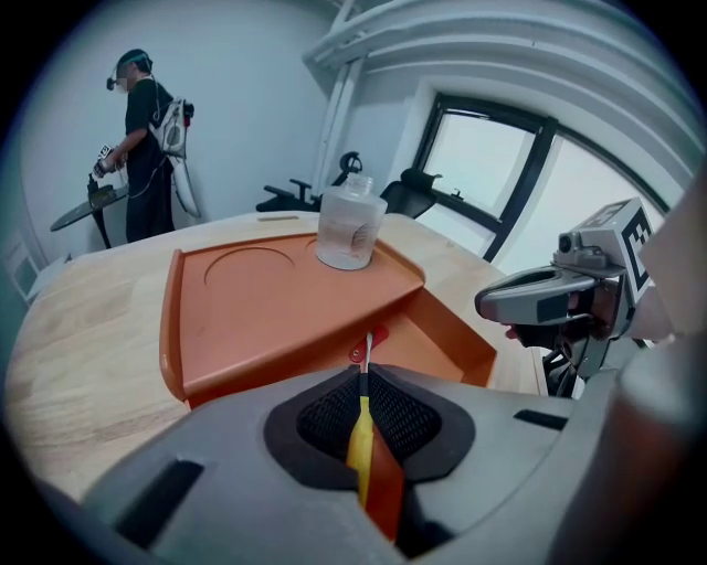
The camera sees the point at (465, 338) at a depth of 6.6 in.
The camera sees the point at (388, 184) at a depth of 46.9 in.
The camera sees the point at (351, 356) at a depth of 6.3 in.
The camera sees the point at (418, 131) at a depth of 40.6 in.
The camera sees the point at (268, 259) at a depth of 6.0 in.
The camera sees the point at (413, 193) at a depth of 39.8 in.
